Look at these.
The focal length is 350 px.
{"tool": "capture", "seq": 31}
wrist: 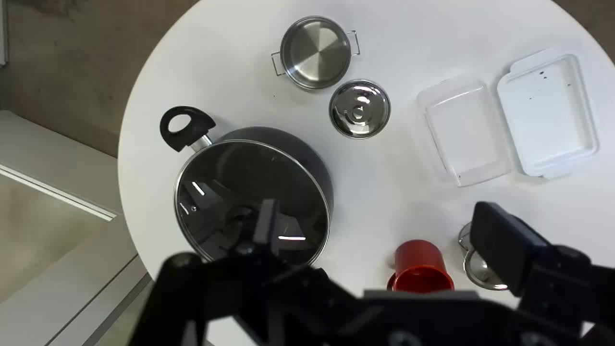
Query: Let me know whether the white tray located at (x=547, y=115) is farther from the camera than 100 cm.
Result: no
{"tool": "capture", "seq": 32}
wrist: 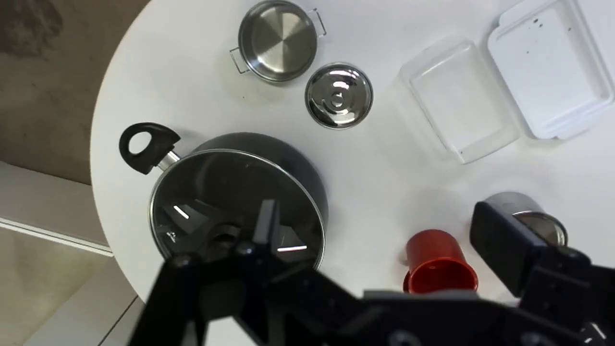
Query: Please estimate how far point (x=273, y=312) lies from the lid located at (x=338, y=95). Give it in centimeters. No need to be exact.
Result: 42
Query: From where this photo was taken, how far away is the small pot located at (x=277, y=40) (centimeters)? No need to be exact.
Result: 47
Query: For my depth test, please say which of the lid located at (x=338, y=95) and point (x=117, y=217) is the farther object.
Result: point (x=117, y=217)
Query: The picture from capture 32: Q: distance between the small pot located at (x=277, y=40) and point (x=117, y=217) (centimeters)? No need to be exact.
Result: 45
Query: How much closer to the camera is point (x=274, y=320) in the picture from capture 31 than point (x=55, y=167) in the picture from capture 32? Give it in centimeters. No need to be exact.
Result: 148
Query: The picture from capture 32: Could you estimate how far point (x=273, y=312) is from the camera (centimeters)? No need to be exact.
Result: 10
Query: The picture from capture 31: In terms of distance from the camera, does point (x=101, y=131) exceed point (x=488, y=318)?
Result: yes
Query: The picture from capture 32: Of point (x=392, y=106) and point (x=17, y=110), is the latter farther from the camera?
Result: yes
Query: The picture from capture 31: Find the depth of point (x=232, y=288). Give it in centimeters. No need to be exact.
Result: 11
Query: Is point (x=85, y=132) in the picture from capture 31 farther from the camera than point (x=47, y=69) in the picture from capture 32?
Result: yes
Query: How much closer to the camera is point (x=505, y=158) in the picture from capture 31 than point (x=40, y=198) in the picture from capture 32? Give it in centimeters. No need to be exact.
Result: 87
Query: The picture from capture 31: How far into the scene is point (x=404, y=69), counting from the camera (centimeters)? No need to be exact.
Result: 51
